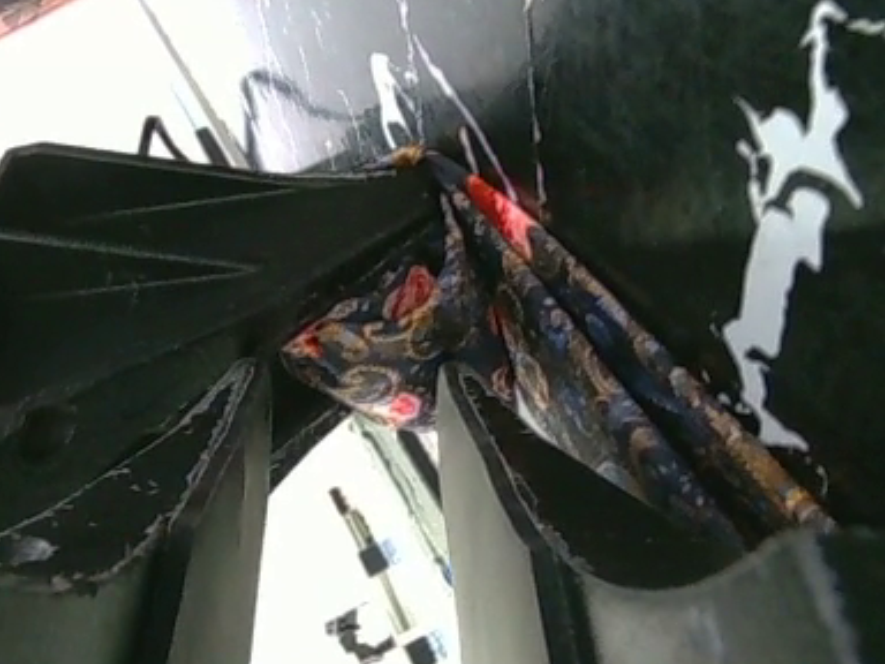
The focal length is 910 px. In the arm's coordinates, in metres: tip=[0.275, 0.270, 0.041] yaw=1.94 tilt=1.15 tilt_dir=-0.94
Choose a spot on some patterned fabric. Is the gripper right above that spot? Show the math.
Patterned fabric: pixel (489, 293)
Where the gripper would land: (355, 373)
Gap right in the picture ~ -0.004 m
Gap up in the picture ~ -0.001 m
Picture right, in the arm's axes = (cos(yaw), sin(yaw)) = (cos(1.94), sin(1.94)) = (-0.361, 0.933)
Picture up, in the arm's axes = (-sin(yaw), cos(yaw)) = (-0.933, -0.361)
Move = gap right * picture right + gap up * picture up = -0.004 * (-0.361, 0.933) + (-0.001) * (-0.933, -0.361) = (0.002, -0.003) m
New position = tip + move = (0.275, 0.270) + (0.002, -0.003) = (0.277, 0.267) m
Distance to move = sqrt(0.002**2 + (-0.003)**2) = 0.004 m
Lined up (within 0.02 m)? 0.004 < 0.02, so yes
